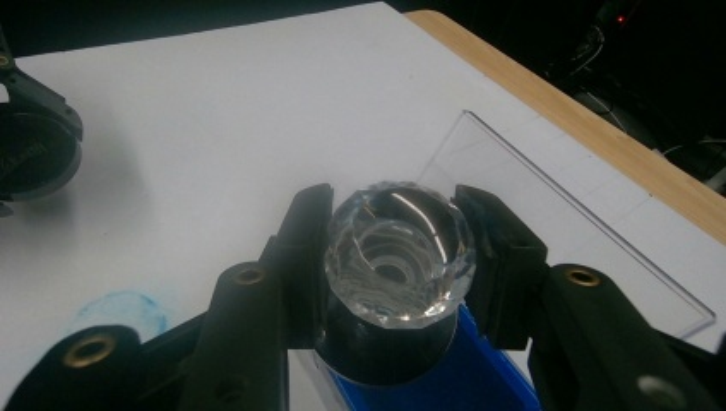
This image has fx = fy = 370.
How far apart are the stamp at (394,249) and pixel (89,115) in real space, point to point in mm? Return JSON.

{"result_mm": 320}

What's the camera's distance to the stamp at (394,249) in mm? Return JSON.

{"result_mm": 87}

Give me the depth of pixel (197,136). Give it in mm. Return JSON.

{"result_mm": 296}

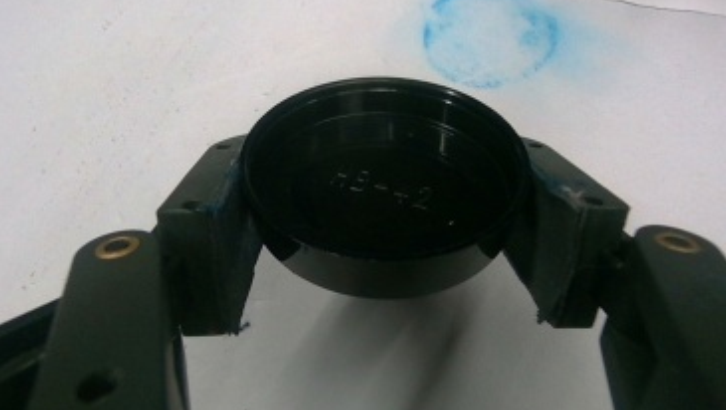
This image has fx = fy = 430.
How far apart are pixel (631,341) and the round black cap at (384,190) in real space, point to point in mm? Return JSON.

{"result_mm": 56}

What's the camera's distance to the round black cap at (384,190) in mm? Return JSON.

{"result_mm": 103}

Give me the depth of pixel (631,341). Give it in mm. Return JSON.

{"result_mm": 70}

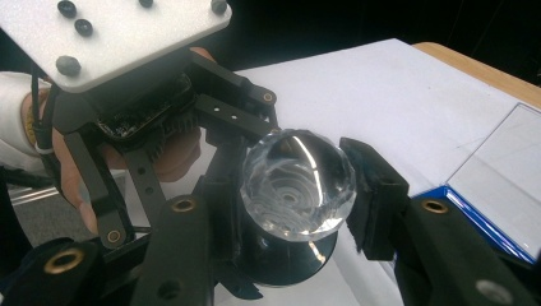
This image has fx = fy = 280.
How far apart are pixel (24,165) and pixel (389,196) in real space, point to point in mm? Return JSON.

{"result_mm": 285}

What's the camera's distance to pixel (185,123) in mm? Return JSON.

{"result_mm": 145}

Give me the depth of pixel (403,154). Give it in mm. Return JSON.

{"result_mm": 296}

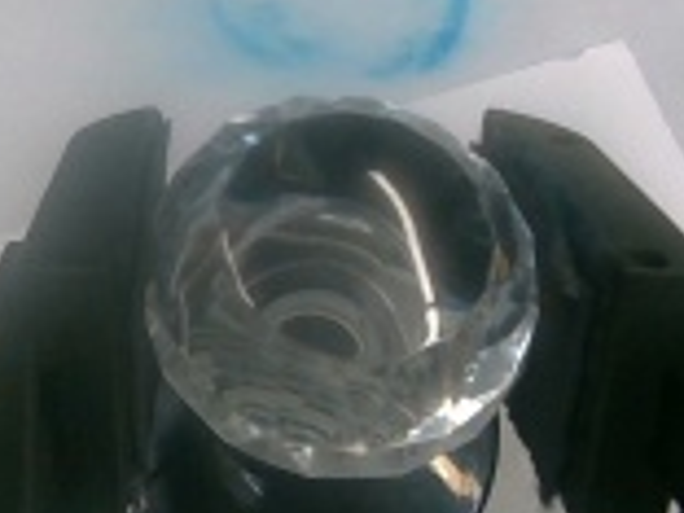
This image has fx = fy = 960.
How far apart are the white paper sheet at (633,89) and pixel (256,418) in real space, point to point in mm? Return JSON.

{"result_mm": 118}

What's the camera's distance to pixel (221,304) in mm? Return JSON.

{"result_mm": 84}

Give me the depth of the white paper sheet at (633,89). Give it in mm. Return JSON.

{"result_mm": 174}

